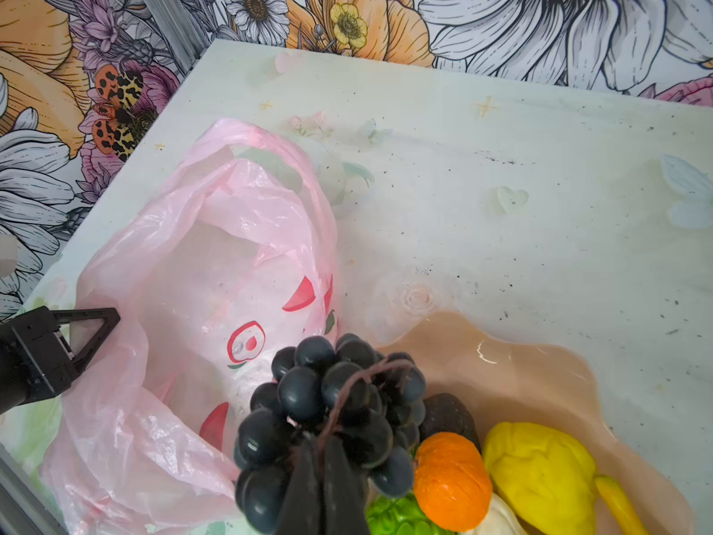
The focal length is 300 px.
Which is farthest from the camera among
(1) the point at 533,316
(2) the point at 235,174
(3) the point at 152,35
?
(3) the point at 152,35

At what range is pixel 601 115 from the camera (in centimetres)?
40.5

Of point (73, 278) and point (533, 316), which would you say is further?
point (73, 278)

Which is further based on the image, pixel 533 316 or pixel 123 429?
pixel 533 316

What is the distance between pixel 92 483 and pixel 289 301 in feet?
0.759

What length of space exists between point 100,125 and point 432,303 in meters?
0.624

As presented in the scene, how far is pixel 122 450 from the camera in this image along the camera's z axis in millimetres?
223

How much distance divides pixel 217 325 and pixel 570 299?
38.9 centimetres

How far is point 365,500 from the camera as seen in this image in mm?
85

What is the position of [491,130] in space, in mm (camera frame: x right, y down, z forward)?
(169, -163, 417)

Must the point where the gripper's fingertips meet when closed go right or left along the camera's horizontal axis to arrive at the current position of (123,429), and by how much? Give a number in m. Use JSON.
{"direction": "left", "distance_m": 0.189}

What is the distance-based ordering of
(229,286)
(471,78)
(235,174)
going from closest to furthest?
(235,174) → (229,286) → (471,78)

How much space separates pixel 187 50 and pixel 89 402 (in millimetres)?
648

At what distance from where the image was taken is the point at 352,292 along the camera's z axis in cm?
35.3

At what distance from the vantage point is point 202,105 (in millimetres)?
513

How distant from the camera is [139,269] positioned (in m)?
0.289

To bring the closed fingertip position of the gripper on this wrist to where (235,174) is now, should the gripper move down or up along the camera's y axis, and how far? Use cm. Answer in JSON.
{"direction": "up", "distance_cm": 13.5}

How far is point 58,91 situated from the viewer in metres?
0.429

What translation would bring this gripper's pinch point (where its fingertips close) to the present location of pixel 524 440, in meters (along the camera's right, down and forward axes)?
(0.131, 0.061, 0.135)

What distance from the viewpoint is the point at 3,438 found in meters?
0.330

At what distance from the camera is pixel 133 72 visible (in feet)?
1.717

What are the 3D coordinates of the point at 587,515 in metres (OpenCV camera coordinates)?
(0.147, 0.149, 0.205)

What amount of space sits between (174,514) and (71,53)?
2.047 feet

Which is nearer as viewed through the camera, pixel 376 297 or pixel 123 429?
pixel 123 429

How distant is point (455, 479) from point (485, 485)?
0.018m

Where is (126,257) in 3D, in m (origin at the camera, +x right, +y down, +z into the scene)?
(-0.233, -0.010, 0.277)

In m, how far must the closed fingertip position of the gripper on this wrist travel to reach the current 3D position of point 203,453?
0.232
